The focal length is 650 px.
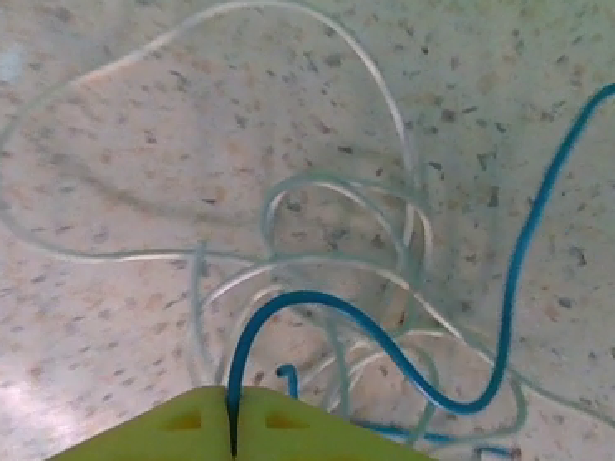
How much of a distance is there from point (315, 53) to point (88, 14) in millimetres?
58

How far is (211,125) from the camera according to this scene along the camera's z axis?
154 mm

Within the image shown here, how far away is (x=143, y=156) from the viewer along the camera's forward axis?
0.508 ft

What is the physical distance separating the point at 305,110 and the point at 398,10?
0.031 meters

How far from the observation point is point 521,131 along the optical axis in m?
0.150

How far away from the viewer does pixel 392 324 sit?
6.08 inches

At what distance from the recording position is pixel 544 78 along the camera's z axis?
0.149m

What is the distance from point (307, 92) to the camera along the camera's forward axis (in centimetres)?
15.2

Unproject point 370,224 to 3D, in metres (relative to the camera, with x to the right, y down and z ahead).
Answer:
(0.014, -0.002, 0.153)

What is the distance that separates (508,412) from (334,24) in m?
0.094

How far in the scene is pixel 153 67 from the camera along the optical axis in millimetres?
153

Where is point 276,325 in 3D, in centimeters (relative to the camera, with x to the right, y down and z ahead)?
(-0.8, 2.2, 15.6)

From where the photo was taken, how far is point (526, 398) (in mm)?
154

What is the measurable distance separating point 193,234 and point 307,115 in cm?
3.9

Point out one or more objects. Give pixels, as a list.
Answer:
- blue cable (518, 259)
